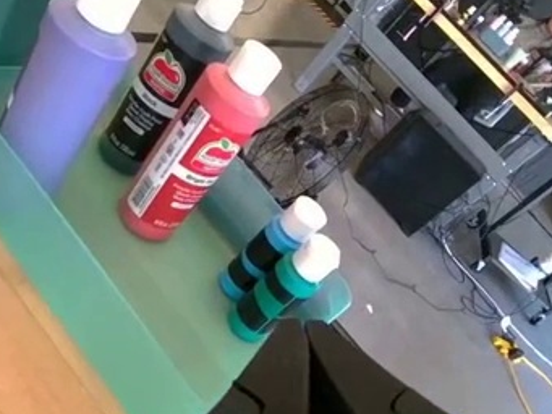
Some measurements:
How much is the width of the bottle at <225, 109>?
About 4.5 centimeters.
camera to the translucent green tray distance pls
Roughly 28.4 centimeters.
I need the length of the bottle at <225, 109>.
It's 16.5 centimeters long.
